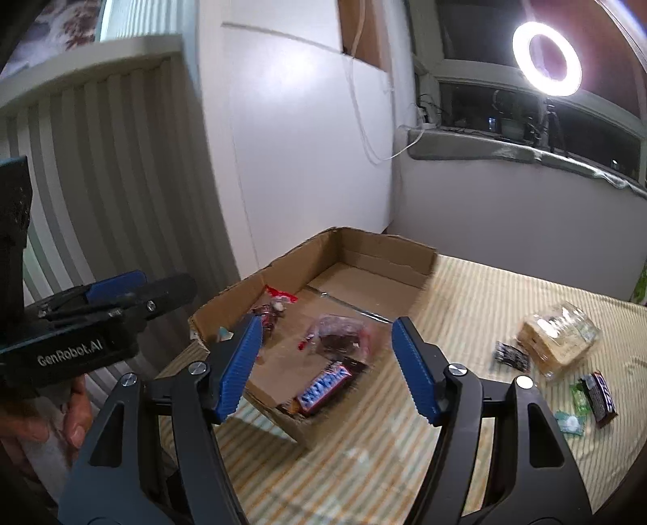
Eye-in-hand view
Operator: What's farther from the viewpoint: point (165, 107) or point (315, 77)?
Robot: Point (315, 77).
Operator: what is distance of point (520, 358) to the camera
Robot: Roughly 0.187 meters.
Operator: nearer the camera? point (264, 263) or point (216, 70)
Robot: Point (216, 70).
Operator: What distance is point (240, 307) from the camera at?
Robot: Roughly 0.266 meters.
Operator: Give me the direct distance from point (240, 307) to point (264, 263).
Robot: Roughly 0.109 meters.
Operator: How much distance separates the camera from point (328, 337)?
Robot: Roughly 0.236 meters.
